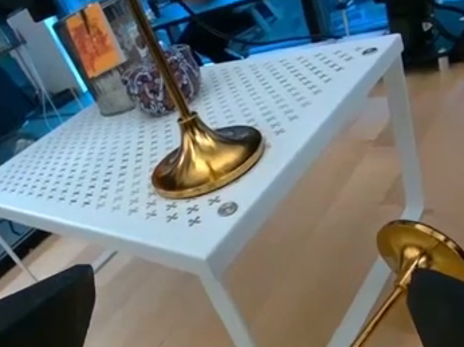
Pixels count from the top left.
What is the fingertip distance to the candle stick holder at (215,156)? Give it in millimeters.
roughly 129 millimeters

